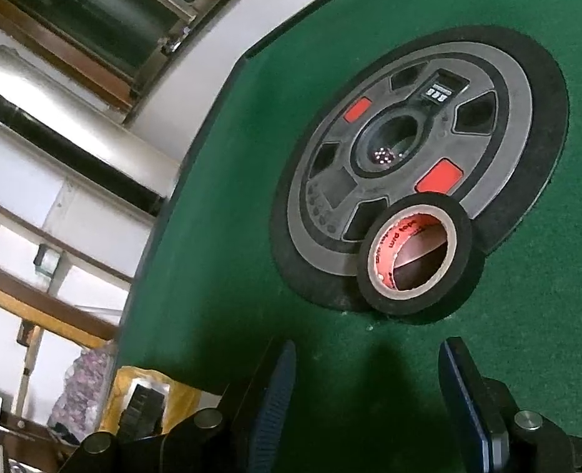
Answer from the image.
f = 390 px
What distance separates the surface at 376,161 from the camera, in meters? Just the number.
0.243
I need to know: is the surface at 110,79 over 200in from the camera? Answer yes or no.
no
